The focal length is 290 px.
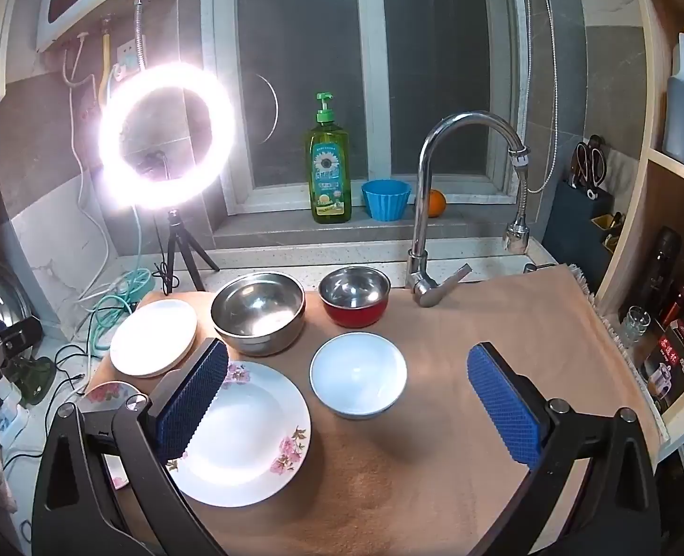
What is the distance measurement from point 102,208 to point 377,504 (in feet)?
2.832

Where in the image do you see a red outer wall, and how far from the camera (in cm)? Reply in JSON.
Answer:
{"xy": [355, 294], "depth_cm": 46.9}

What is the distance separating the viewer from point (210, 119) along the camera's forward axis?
0.418 meters

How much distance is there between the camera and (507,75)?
0.513 meters

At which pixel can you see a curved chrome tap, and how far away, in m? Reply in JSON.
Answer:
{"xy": [422, 196], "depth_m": 0.411}

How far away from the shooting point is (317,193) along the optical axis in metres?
0.581

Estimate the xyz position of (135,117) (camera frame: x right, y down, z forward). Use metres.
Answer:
(-0.448, -0.335, 0.436)

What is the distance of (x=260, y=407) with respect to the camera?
32.2cm

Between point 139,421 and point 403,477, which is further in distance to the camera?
point 403,477

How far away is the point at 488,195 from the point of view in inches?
26.24

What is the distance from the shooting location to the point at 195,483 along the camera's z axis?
0.739 ft

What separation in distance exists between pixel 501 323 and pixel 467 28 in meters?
0.666

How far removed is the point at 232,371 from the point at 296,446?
0.138 meters

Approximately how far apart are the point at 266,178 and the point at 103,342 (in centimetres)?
55.2

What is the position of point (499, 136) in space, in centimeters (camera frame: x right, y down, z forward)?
(41.5, -36.7, 61.7)

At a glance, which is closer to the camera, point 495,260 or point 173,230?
point 173,230

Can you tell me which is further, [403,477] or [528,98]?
[528,98]

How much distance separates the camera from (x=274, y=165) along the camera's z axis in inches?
25.96

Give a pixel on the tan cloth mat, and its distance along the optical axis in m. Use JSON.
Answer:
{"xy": [446, 345], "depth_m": 0.395}

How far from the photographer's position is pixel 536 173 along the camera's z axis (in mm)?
543
